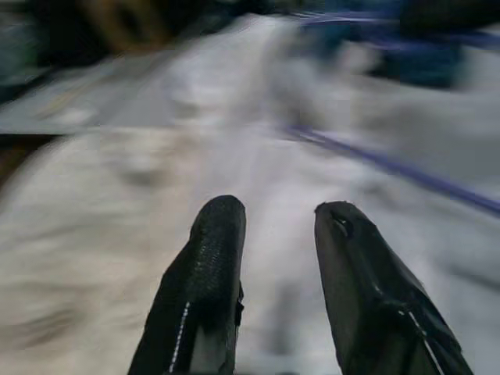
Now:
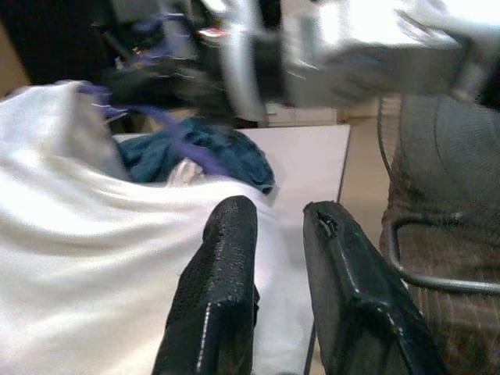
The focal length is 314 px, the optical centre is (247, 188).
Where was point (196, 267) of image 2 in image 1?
on the gripper
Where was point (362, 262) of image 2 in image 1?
on the gripper
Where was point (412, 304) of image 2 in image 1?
on the gripper
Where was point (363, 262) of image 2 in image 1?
on the gripper
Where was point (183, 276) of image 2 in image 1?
on the gripper
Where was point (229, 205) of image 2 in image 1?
on the gripper
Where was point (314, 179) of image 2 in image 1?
out of view
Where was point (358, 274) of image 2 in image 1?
on the gripper
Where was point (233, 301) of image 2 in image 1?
on the gripper
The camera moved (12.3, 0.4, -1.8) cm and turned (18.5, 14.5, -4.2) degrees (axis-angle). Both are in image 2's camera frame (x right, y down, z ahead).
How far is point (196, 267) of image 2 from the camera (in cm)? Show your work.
Match in image 1: it moves with the camera, so can't triangulate
Depth ≈ 6.5 cm
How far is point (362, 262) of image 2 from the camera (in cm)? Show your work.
Match in image 1: it moves with the camera, so can't triangulate
Depth ≈ 6.4 cm
